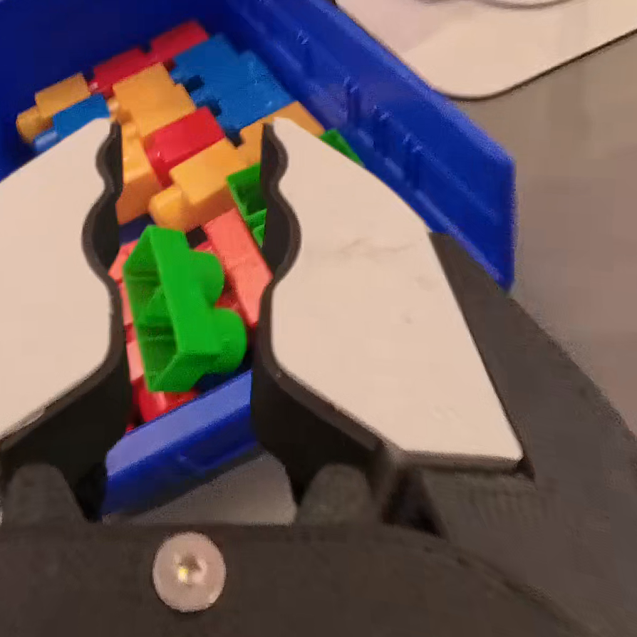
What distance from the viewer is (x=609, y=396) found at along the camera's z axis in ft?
0.882

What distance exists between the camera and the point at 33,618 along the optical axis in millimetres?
50

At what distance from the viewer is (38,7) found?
0.309 m

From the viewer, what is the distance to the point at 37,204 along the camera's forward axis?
0.089 metres

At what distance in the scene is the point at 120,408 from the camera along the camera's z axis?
0.076m

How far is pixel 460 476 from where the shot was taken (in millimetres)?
71

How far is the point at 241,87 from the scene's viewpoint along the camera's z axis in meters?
0.326

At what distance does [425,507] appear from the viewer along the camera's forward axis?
0.069 meters

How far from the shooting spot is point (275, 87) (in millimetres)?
322

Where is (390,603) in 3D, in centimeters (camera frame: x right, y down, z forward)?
(0.5, 2.2, 5.7)
